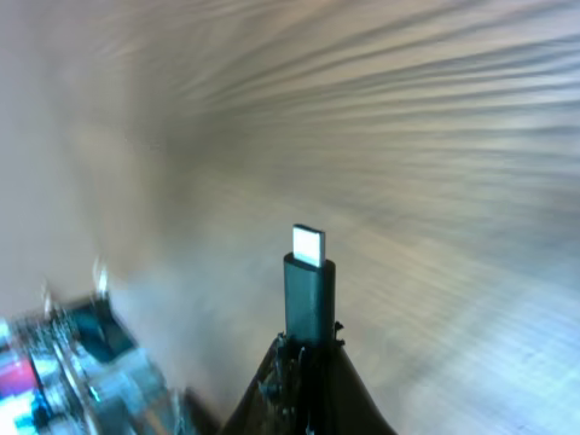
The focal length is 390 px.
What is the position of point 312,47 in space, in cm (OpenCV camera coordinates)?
(1.3, -9.8, 22.5)

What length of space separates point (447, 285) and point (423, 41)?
11.7 cm

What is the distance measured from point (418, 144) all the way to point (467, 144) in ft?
0.082

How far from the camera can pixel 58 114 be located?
31.43 inches

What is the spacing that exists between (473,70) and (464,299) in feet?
0.349

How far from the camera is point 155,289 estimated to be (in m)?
0.607

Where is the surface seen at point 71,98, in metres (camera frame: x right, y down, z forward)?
(-0.383, -0.210, 0.715)

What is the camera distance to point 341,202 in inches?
9.39

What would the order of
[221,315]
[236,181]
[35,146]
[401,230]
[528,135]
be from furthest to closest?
[35,146] > [221,315] > [236,181] > [401,230] > [528,135]

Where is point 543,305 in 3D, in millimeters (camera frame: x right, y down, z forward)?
(107, 37, 158)

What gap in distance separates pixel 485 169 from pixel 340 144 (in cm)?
8.7

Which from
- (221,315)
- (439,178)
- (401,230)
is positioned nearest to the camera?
(439,178)

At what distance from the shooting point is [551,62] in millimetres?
133

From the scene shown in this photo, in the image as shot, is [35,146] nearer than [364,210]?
No

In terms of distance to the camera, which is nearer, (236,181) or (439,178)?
(439,178)

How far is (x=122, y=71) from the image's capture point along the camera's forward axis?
47.9cm

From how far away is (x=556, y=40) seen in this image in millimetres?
131

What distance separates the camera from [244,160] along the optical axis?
314 millimetres

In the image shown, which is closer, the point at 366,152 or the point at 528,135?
the point at 528,135

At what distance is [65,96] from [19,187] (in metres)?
0.200

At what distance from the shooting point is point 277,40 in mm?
247

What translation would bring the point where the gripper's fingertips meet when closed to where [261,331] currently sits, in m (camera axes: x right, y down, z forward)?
(-0.032, 0.072, 0.273)

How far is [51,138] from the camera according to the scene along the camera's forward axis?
798mm

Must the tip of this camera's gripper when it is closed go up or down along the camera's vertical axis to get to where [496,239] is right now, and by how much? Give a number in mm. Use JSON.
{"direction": "up", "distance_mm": 24}

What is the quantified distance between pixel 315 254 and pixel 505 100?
117 millimetres

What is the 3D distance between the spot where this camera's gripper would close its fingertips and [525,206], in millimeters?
114

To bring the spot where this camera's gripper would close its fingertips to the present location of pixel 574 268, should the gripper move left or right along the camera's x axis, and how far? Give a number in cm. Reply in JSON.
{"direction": "right", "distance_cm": 10.5}
